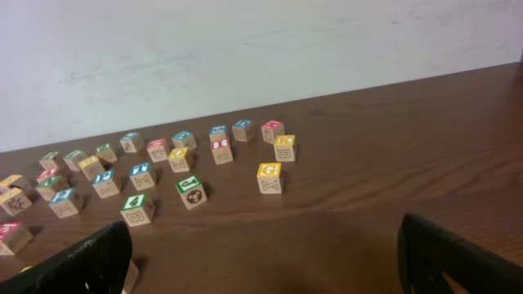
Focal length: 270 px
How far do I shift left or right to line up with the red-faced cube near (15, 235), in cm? left 32.5 centimetres
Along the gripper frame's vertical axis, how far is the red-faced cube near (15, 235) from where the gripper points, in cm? down 18.2 centimetres
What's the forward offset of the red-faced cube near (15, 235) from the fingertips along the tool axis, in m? 0.194 metres
